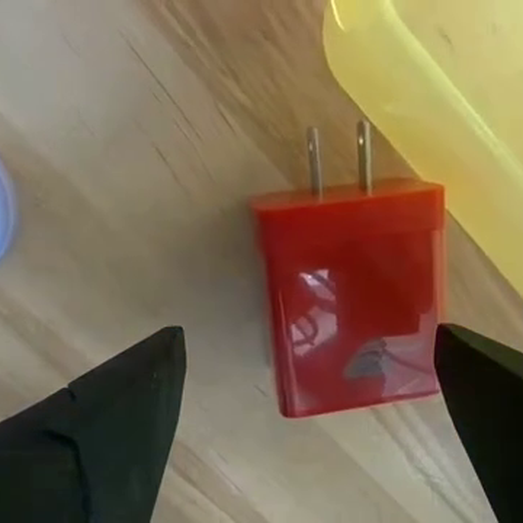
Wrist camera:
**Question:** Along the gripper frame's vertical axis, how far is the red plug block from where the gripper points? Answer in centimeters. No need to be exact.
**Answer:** 1 centimeter up relative to the gripper axis.

